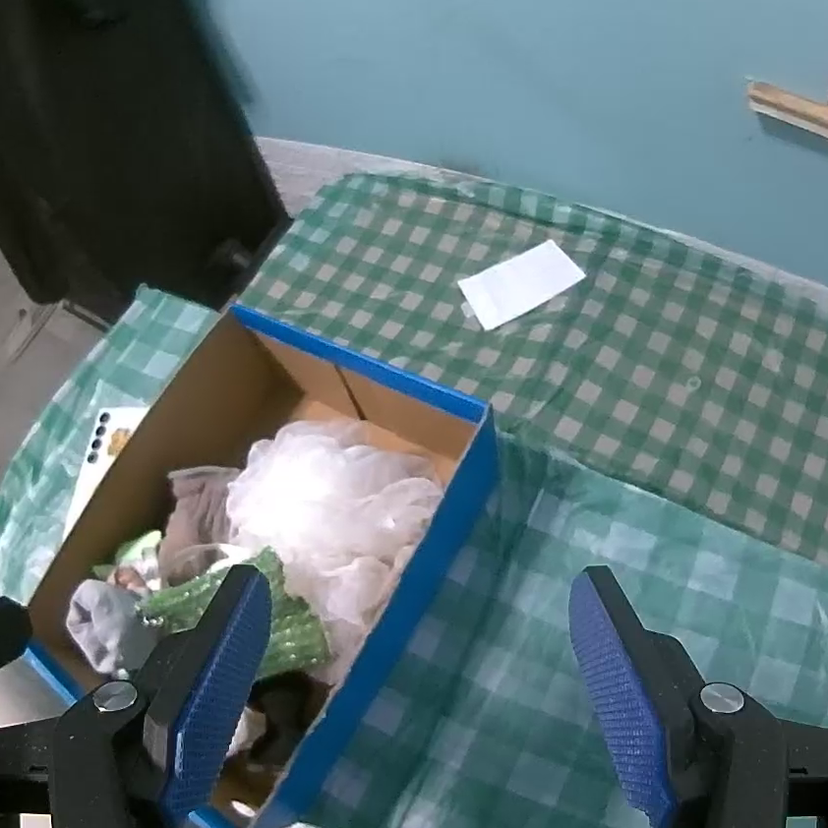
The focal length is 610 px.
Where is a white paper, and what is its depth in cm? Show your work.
Position in the image: (523, 284)
Endpoints: (467, 308), (572, 260)
Size in pixels = √((572 - 467)² + (308 - 260)²) = 115 px
Actual size ≈ 19.7 cm
Distance from the camera = focal length · actual size / size in pixels = 610 · 19.7 / 115 = 104.5 cm
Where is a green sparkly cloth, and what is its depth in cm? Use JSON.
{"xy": [290, 626], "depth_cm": 33.0}
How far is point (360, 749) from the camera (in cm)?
38.7
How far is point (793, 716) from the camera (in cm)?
33.9
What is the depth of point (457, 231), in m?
1.066
